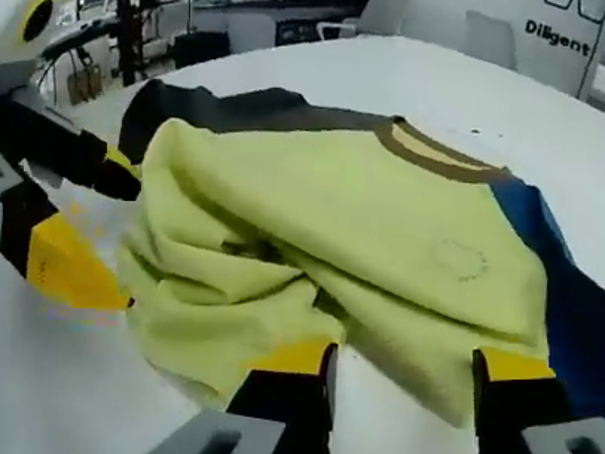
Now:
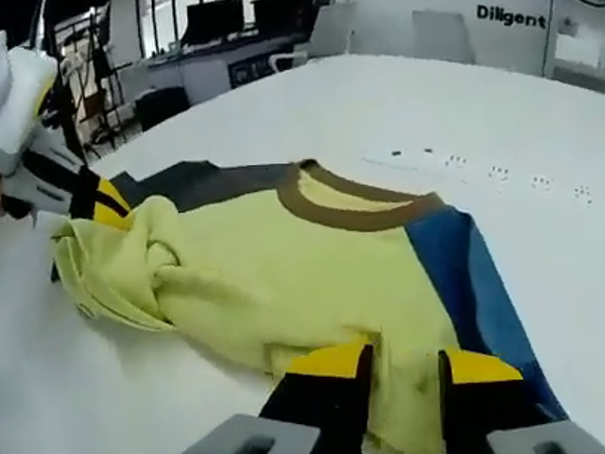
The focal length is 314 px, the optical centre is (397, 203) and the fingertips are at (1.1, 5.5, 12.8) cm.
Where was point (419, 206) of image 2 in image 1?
[498, 173]
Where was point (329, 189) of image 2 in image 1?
[420, 143]
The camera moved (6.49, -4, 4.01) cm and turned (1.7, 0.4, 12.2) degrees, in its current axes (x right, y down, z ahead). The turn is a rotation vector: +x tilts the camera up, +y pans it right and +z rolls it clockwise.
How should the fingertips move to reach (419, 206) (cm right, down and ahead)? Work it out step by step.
In image 1: (498, 173)
Lens distortion: small
Without the rotation = (498, 173) rotated by (-1.7, -0.4, -12.2) degrees = (488, 162)
Disparity in x = 488 - 419 = 69 px
Pixels from centre = 488 - 397 = 91 px
Depth = (focal length * move right - pixels from centre * move ahead) / disparity = (314 * 6.49 - 91 * 4.01) / 69 = (2037.86 - 364.91) / 69 = 1672.95 / 69 = 24.2 cm
Right of the camera = (x - centre x) * depth / focal length = (419 - 397) * 24.2 / 314 = 1.7 cm
Down from the camera = (y - centre y) * depth / focal length = (206 - 203) * 24.2 / 314 = 0.2 cm
Offset = (right, down, depth) - fingertips = (1.7, 0.2, 24.2) - (1.1, 5.5, 12.8) = (0.6, -5.3, 11.4) cm
Is that point where the fingertips would close? no
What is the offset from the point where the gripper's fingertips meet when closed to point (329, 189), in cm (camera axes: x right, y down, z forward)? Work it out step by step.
In image 1: (420, 143)
Lens distortion: small
Without the rotation = (420, 143) rotated by (-1.7, -0.4, -12.2) degrees = (406, 149)
Disparity in x = 406 - 329 = 77 px
Pixels from centre = 406 - 397 = 9 px
Depth = (focal length * move right - pixels from centre * move ahead) / disparity = (314 * 6.49 - 9 * 4.01) / 77 = (2037.86 - 36.09) / 77 = 2001.77 / 77 = 26.0 cm
Right of the camera ≈ -5.8 cm
Down from the camera ≈ -1.2 cm
Offset = (right, down, depth) - fingertips = (-5.8, -1.2, 26.0) - (1.1, 5.5, 12.8) = (-6.9, -6.7, 13.2) cm
Is that point where the fingertips would close? no
